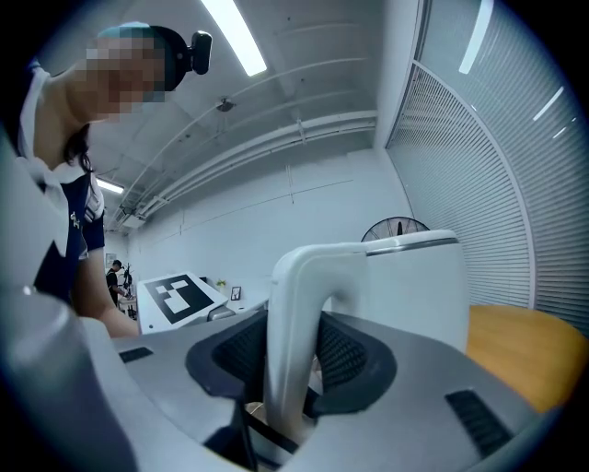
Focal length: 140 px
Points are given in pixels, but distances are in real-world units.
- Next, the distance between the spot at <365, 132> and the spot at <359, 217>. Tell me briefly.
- 1.43 meters or so.
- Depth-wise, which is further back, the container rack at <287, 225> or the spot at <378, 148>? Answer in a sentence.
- I don't see any container rack in this image.
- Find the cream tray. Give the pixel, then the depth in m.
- I can't find the cream tray in this picture.
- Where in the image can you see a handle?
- <294, 305>
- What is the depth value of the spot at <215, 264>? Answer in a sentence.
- It's roughly 2.02 meters from the lens.
